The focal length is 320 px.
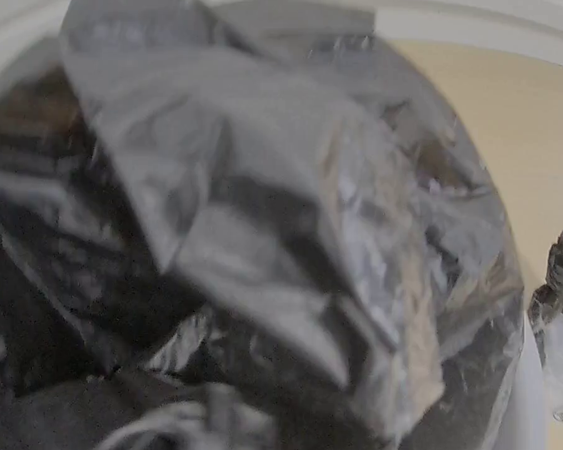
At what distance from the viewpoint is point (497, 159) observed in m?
0.405

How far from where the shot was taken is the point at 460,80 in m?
0.465

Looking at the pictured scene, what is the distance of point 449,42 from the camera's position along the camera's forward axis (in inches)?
19.72

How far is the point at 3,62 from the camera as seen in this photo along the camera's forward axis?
14.82 inches

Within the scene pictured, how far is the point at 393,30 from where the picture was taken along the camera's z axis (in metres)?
0.482

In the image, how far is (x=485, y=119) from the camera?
43.3 centimetres
